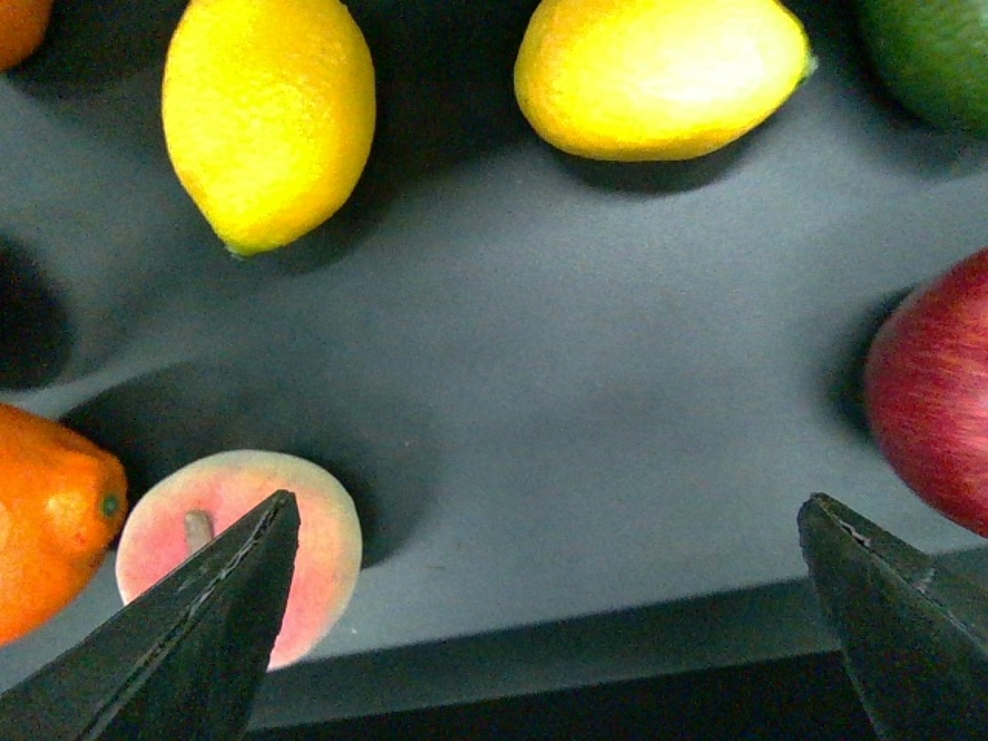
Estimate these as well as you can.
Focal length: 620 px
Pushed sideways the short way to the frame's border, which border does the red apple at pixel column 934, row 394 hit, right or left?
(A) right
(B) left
A

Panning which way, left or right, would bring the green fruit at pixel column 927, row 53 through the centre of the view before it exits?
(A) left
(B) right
B

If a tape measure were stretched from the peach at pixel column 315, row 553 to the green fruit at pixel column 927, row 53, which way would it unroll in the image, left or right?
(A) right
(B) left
A

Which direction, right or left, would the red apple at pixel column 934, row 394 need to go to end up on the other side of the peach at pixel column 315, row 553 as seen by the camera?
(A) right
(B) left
B

